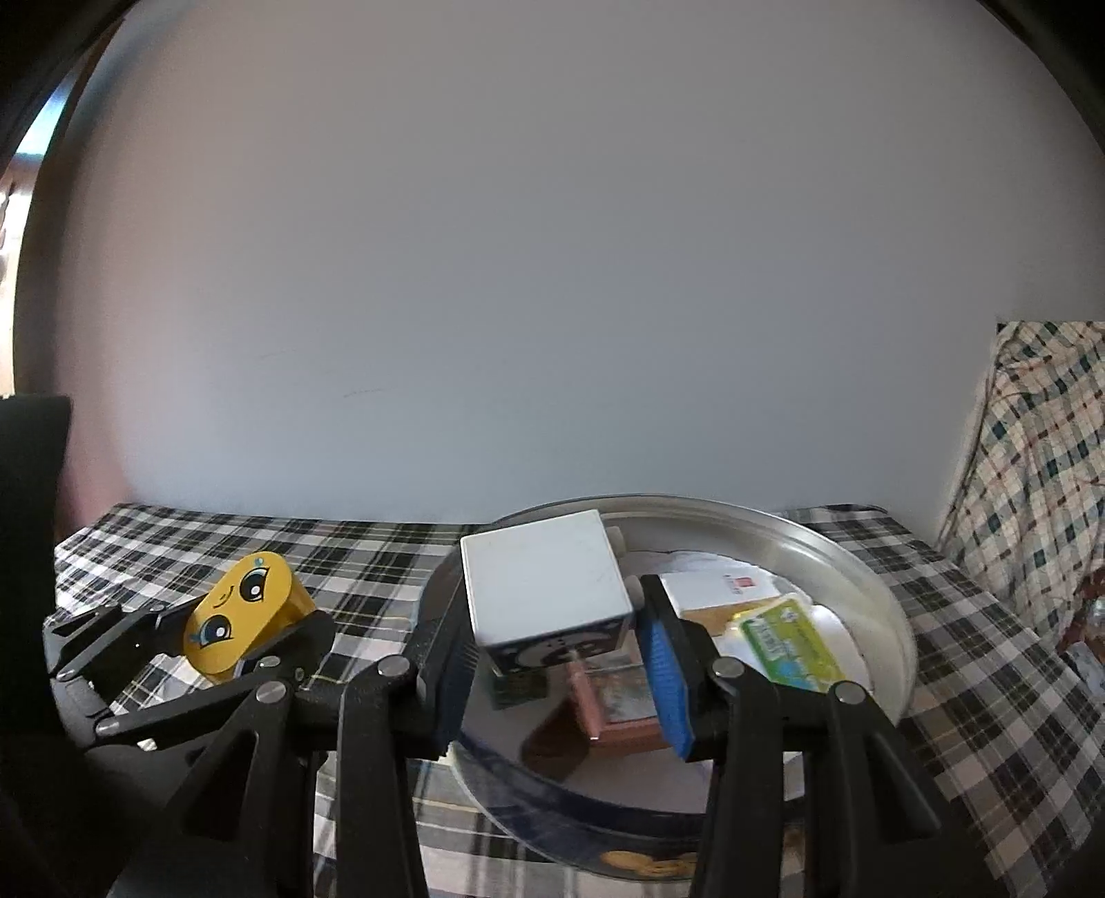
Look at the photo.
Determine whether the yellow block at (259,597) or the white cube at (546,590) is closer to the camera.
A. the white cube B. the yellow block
A.
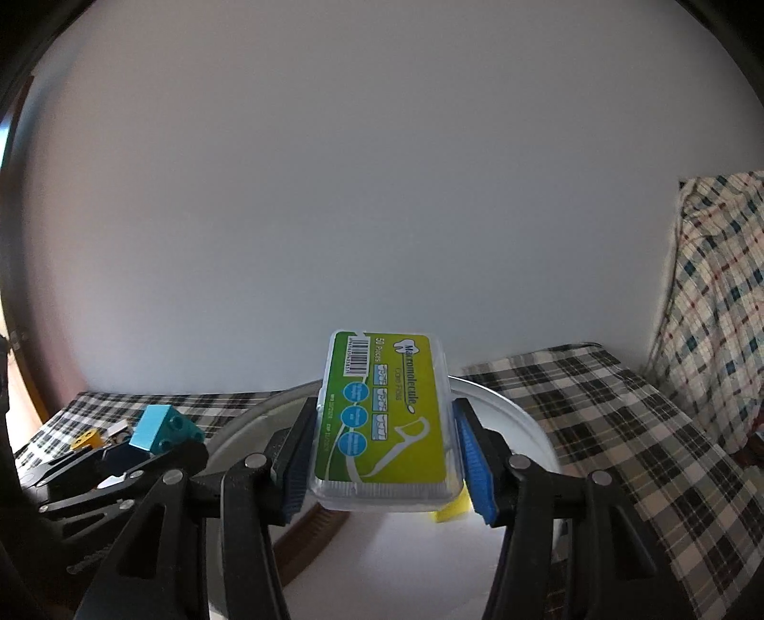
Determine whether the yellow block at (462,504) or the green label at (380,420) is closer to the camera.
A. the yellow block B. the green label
B.
